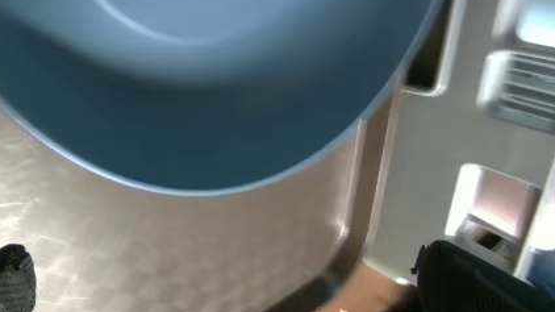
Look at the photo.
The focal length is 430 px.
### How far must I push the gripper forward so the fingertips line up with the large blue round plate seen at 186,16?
9.7 centimetres.

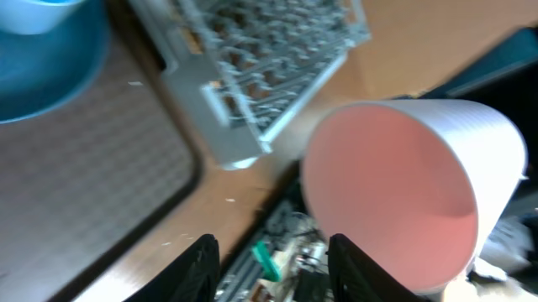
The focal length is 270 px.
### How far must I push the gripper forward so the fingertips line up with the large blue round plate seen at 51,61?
19.9 centimetres.

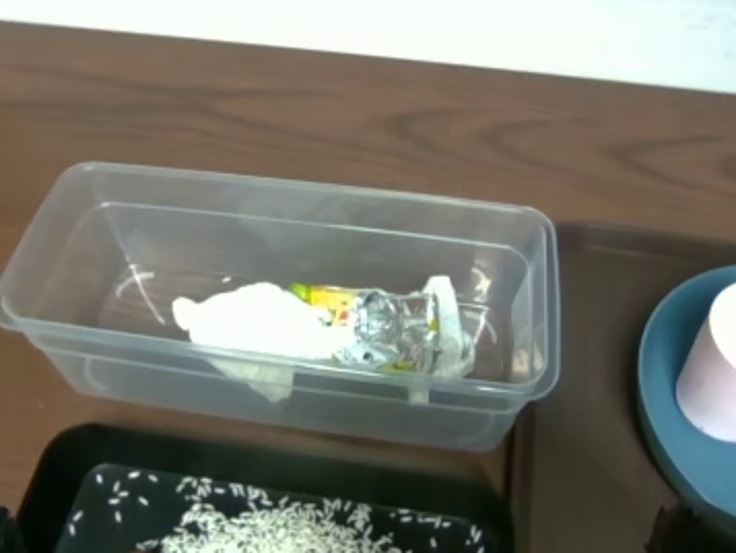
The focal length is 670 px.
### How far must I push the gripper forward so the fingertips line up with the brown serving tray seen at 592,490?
24.2 centimetres.

